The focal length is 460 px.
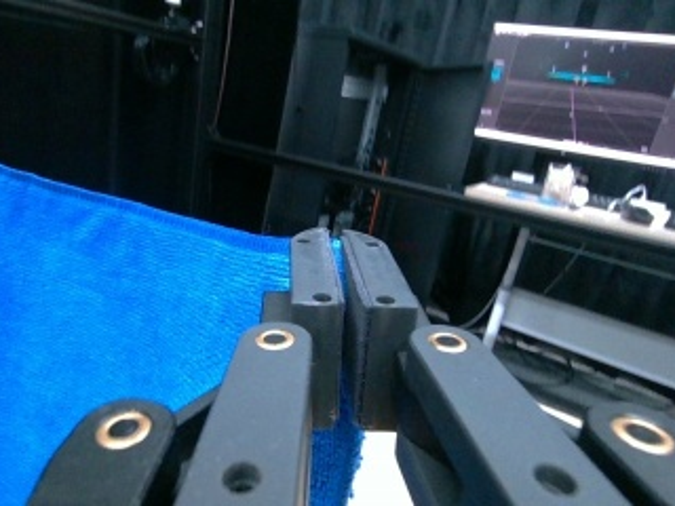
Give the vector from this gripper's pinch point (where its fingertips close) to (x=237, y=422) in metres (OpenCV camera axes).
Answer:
(-0.011, 0.014, -0.059)

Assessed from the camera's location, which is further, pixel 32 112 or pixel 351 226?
pixel 351 226

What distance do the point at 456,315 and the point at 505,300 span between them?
1.677 ft

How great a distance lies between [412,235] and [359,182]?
2.157ft

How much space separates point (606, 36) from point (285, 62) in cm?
95.1

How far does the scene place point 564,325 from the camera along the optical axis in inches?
63.39

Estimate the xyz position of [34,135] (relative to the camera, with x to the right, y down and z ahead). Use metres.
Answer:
(-0.781, -0.303, 1.113)

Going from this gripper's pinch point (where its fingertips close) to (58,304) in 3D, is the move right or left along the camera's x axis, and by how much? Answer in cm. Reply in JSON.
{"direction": "left", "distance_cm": 11.6}

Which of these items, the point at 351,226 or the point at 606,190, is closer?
the point at 606,190

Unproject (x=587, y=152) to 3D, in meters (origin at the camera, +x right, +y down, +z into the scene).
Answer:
(0.767, -0.309, 1.481)

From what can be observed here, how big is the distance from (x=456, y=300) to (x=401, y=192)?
104.8cm

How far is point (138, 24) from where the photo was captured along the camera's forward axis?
1.24m

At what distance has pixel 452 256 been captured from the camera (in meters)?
2.10

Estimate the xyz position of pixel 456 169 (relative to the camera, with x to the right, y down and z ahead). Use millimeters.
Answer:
(399, -282, 1593)

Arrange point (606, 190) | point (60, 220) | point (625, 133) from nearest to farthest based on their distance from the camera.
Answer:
point (60, 220), point (625, 133), point (606, 190)

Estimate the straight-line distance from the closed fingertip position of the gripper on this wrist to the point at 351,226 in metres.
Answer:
2.03

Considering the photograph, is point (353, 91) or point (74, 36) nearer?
point (74, 36)

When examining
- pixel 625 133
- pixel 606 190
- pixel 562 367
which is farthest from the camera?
pixel 562 367

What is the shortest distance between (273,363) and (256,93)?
5.199 ft

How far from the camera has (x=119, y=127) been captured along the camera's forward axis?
4.345 ft

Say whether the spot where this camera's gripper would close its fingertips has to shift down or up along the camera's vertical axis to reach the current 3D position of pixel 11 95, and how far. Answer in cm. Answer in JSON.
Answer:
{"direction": "up", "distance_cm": 39.0}

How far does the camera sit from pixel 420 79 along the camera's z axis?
2014mm

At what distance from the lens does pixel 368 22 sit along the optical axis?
2.15 metres

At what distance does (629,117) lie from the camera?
1.42 meters

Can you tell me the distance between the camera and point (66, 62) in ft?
3.73

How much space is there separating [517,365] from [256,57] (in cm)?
155.6

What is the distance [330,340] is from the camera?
81 millimetres
